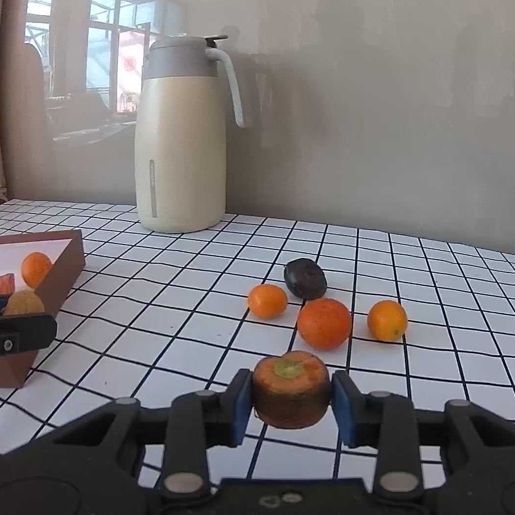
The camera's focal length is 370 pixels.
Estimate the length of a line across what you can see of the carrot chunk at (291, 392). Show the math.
Physical size ≈ 3.1 cm
Edges: (290, 351), (293, 429)
Apparent size = √((293 - 290)² + (429 - 351)²) = 78 px
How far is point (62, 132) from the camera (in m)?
0.584
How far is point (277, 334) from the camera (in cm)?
30.5
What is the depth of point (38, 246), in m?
0.357
